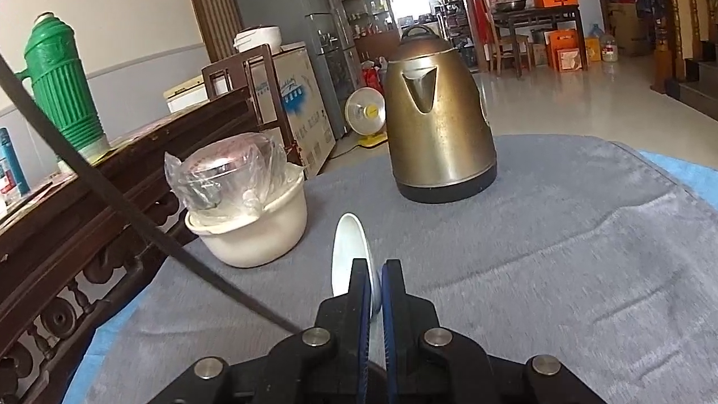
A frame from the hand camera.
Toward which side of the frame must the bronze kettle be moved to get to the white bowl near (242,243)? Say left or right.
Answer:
left
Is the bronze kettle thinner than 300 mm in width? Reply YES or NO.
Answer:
YES
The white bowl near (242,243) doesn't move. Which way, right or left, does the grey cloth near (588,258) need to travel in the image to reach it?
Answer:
left
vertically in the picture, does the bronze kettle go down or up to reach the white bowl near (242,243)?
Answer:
down
